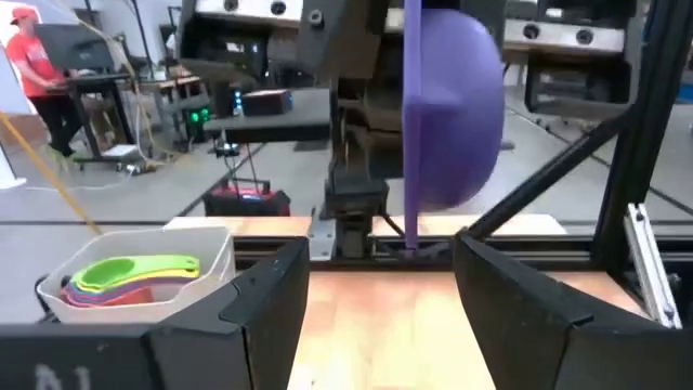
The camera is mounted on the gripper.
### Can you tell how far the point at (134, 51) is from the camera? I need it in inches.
The point at (134, 51) appears at a camera distance of 176.8 inches.

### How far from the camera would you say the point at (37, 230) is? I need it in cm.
The point at (37, 230) appears at a camera distance of 254.4 centimetres.

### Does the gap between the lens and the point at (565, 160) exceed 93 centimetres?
Nope.

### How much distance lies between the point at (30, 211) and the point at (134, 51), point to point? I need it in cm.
The real-world distance between the point at (30, 211) and the point at (134, 51) is approximately 259.5 centimetres.

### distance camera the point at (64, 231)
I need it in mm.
The point at (64, 231) appears at a camera distance of 2508 millimetres.

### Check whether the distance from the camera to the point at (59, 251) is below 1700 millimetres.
Nope.

